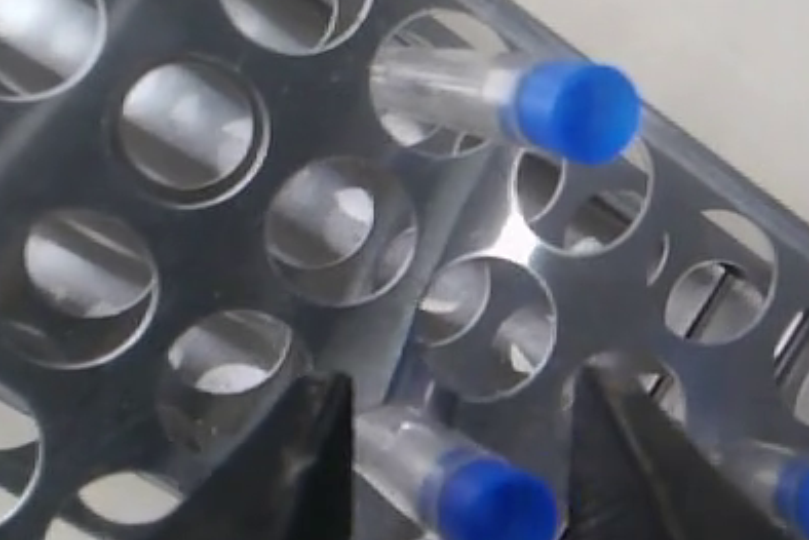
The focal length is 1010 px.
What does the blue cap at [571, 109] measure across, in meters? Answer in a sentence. The estimated width of the blue cap at [571, 109] is 0.011 m.
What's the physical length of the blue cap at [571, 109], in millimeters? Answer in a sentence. End to end, the blue cap at [571, 109] spans about 15 mm.
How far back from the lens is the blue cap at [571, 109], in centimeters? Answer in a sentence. Looking through the camera, the blue cap at [571, 109] is about 11.3 cm away.
